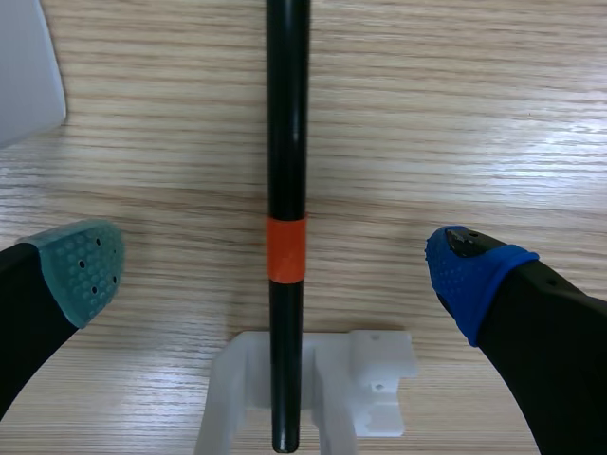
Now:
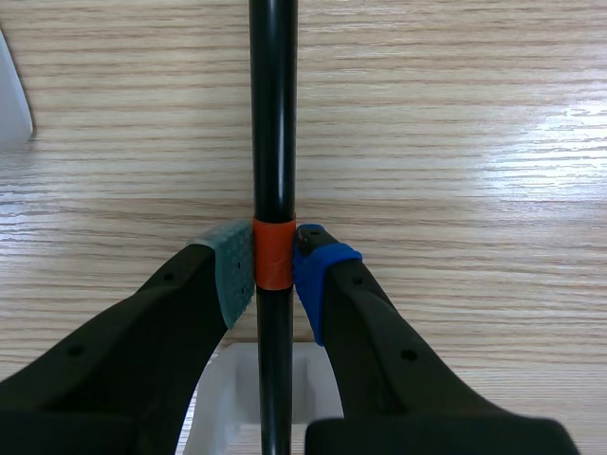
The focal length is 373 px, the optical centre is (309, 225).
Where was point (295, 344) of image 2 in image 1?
[305, 334]
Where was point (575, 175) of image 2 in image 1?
[573, 187]
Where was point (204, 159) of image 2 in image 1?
[232, 153]
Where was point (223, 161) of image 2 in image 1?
[250, 156]
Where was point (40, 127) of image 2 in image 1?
[73, 113]
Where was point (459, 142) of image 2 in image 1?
[473, 151]
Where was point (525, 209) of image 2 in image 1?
[527, 216]
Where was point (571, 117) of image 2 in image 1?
[574, 133]
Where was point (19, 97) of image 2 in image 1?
[56, 82]
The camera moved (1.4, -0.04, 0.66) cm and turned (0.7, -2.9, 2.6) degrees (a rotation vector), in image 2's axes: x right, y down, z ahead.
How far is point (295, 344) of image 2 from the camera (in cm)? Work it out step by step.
Same point in image 1: (305, 334)
Lens distortion: small
Corrected for the turn = (305, 334) rotated by (-0.7, 2.9, -2.6) degrees = (329, 339)
Shift in x = 329 - 295 = 34 px
Pixels from centre = 329 - 309 = 20 px
Depth = (focal length * move right - pixels from centre * move ahead) / shift = (373 * 1.4 - 20 * 0.66) / 34 = (522.2 - 13.2) / 34 = 509 / 34 = 15.0 cm
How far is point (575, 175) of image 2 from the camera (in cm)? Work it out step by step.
Same point in image 1: (573, 187)
Lens distortion: small
Corrected for the turn = (573, 187) rotated by (-0.7, 2.9, -2.6) degrees = (600, 177)
Shift in x = 600 - 575 = 25 px
Pixels from centre = 600 - 309 = 291 px
Depth = (focal length * move right - pixels from centre * move ahead) / shift = (373 * 1.4 - 291 * 0.66) / 25 = (522.2 - 192.06) / 25 = 330.14 / 25 = 13.2 cm
